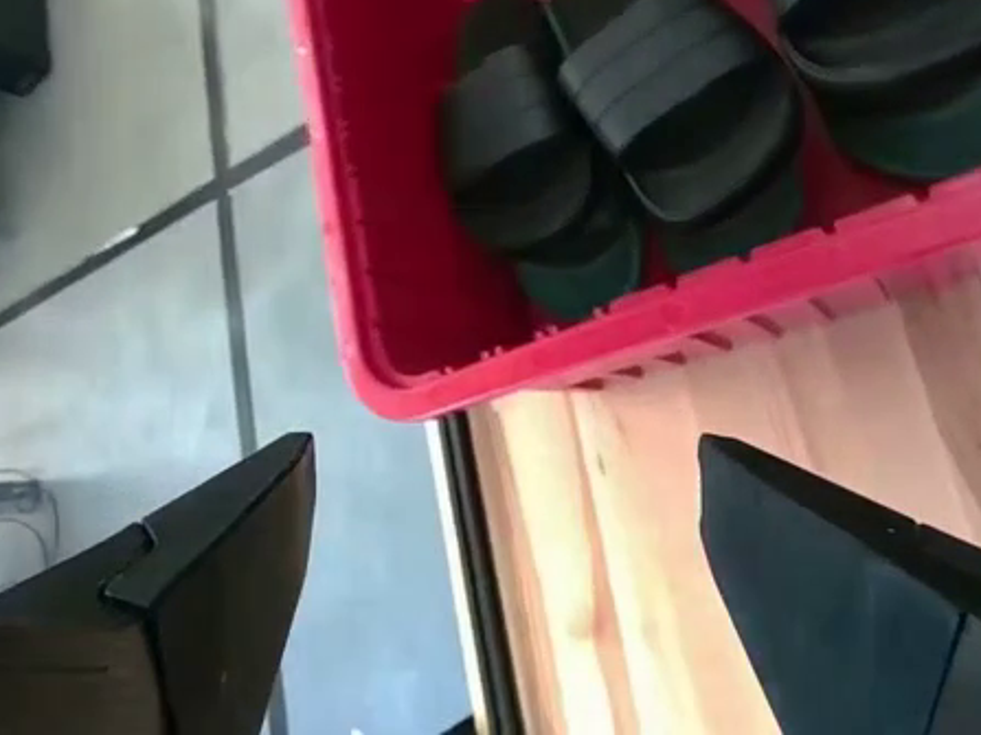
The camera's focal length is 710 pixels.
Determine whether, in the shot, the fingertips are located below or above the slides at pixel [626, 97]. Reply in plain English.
In the shot, the fingertips are below the slides at pixel [626, 97].
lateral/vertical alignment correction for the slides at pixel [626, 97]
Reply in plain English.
87 millimetres right and 51 millimetres up, then it's aligned.
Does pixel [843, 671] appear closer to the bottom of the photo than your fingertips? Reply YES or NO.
YES.
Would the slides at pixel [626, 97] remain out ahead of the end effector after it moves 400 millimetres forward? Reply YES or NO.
NO.
